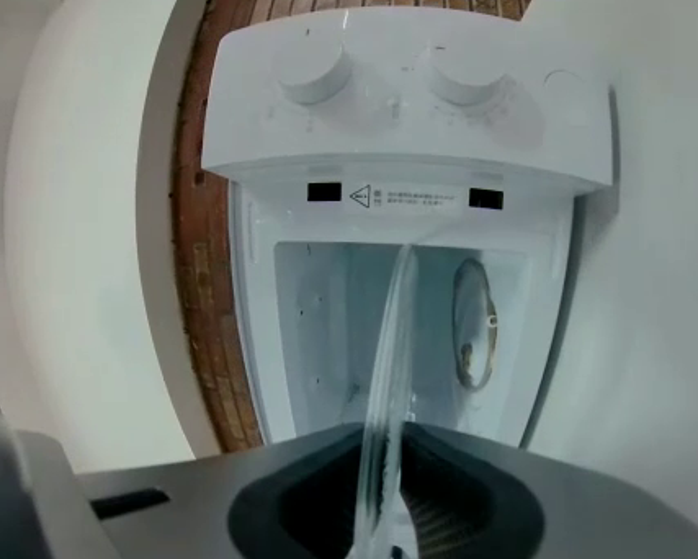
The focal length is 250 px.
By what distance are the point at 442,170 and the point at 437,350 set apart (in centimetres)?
34.3

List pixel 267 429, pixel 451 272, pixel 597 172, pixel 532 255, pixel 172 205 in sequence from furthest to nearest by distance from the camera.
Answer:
pixel 172 205 > pixel 451 272 > pixel 267 429 > pixel 532 255 > pixel 597 172

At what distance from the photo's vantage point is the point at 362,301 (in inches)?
16.25

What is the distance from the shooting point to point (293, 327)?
0.631ft

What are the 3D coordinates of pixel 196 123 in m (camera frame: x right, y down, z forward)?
(-0.377, -0.377, 0.518)

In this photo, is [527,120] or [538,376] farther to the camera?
[538,376]

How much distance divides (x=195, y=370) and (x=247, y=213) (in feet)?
2.101

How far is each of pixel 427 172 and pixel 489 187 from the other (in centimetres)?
4.2

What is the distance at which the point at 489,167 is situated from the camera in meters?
0.116

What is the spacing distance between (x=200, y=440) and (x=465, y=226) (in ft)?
2.694

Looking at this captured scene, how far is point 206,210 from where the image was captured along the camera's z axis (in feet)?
1.793

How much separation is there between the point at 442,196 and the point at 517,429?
8.33 inches

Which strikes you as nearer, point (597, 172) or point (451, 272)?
point (597, 172)

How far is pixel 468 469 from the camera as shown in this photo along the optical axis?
0.055 meters

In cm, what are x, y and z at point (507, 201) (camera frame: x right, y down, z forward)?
(9.8, -5.1, 13.3)

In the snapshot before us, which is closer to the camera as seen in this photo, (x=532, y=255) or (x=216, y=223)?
(x=532, y=255)

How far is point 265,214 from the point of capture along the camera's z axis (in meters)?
0.164

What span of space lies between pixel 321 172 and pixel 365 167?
2.8 centimetres

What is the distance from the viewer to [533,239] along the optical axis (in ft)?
0.448

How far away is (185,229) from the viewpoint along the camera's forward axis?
1.868 feet

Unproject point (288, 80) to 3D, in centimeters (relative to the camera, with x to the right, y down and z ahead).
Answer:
(-3.2, -9.5, 10.3)

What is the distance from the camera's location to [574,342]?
0.136 m

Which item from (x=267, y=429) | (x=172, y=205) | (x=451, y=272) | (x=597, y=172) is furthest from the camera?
(x=172, y=205)
